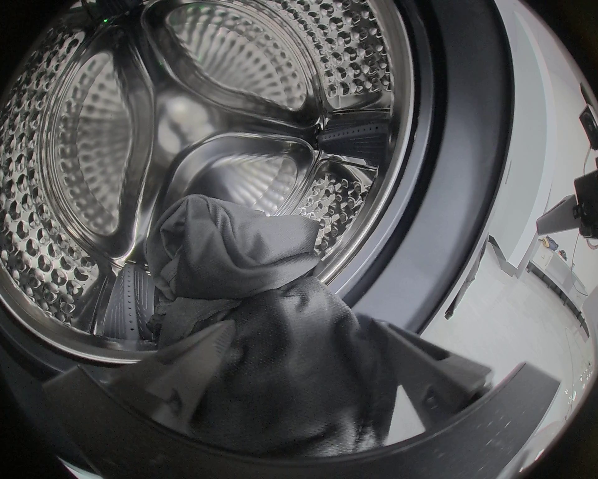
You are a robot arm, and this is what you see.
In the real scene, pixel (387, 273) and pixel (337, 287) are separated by 38 millimetres, point to point.
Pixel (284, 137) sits 264 millimetres from the camera.
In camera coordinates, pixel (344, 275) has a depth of 120 millimetres.
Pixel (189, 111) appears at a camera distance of 150 millimetres.
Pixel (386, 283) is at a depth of 101 millimetres.
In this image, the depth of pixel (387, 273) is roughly 104 millimetres.
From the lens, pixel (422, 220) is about 97 millimetres away.
